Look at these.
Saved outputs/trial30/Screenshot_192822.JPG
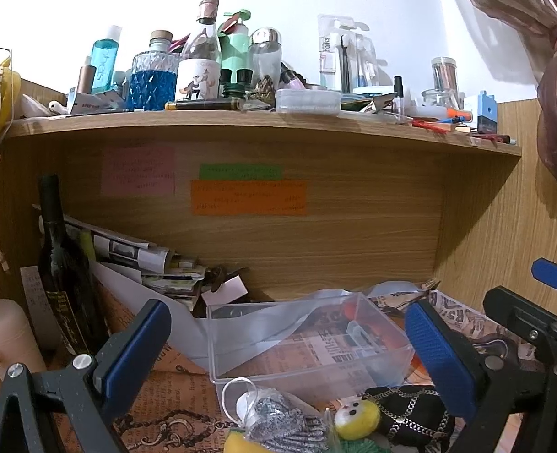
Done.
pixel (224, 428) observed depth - 10 inches
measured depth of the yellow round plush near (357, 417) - 9 inches
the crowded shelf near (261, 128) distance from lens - 11 inches
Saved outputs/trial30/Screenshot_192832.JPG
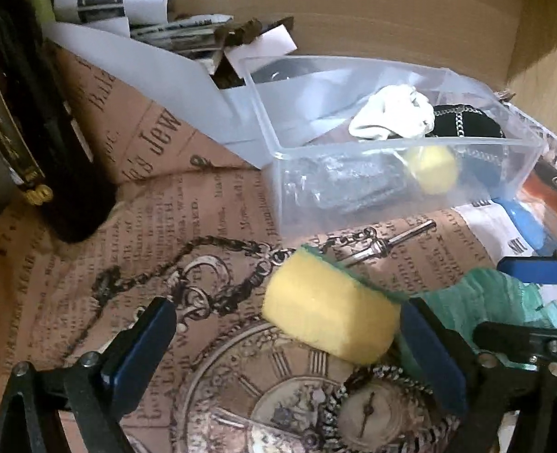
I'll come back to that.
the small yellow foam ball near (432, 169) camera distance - 6 inches
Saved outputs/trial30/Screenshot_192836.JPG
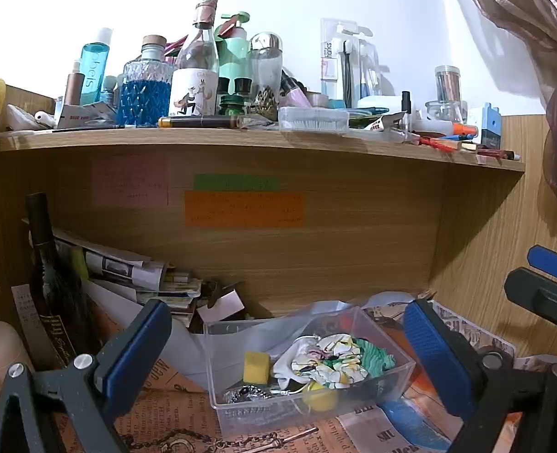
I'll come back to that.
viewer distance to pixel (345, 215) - 20 inches
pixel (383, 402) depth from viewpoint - 12 inches
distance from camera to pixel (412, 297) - 22 inches
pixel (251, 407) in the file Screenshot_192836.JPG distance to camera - 10 inches
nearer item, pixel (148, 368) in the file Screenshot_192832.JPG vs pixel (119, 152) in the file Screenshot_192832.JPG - Pixel (148, 368) in the file Screenshot_192832.JPG
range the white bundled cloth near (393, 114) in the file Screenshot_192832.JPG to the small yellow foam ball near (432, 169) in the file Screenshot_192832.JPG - 3 inches
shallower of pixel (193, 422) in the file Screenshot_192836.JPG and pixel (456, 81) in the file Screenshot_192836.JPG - Pixel (193, 422) in the file Screenshot_192836.JPG
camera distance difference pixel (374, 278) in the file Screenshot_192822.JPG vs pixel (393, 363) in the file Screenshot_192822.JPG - 10 inches
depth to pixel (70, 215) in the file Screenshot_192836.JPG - 16 inches
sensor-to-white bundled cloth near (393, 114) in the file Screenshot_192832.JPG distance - 8 inches
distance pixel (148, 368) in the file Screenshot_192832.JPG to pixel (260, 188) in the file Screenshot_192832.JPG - 6 inches
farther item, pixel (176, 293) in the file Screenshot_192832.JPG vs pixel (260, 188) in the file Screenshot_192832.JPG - Pixel (260, 188) in the file Screenshot_192832.JPG
